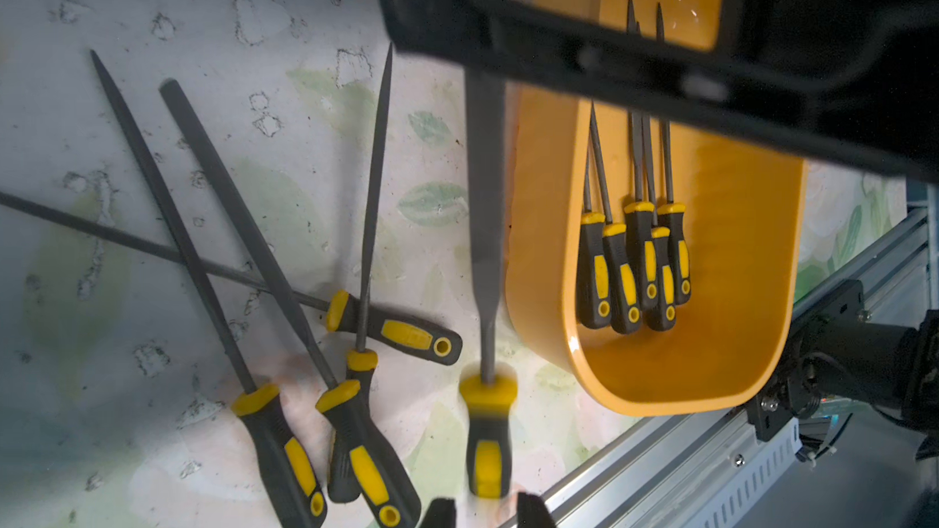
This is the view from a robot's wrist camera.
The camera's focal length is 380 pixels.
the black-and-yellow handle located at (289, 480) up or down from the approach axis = down
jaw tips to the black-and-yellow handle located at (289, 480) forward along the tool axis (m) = 0.035
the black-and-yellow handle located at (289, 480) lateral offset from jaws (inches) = left: 2.9
